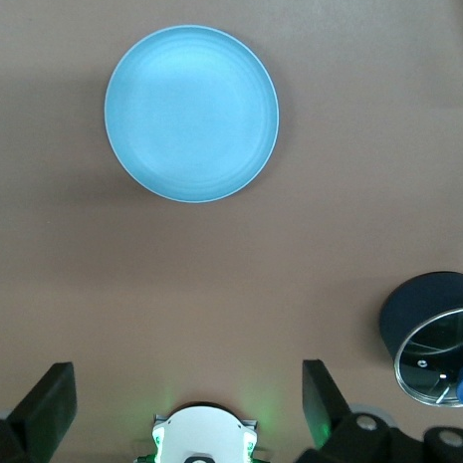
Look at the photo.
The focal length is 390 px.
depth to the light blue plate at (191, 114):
45.6 cm
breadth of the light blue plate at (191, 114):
20.4 cm
